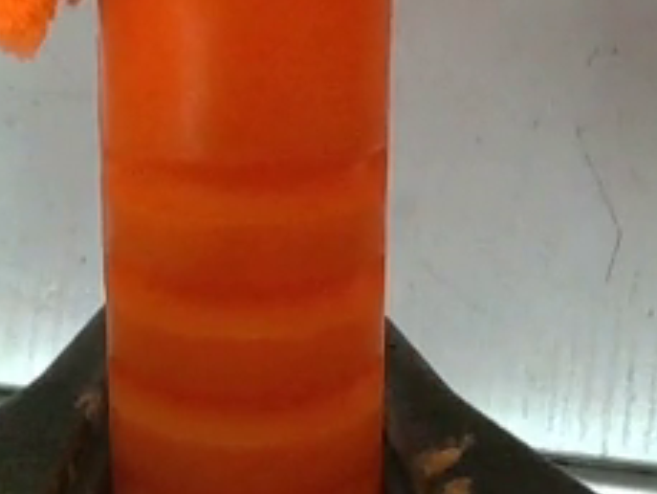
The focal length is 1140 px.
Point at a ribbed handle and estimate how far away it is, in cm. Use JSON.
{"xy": [248, 21], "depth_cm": 8.2}
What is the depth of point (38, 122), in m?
0.285
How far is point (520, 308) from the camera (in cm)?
27.3
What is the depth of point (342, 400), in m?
0.090
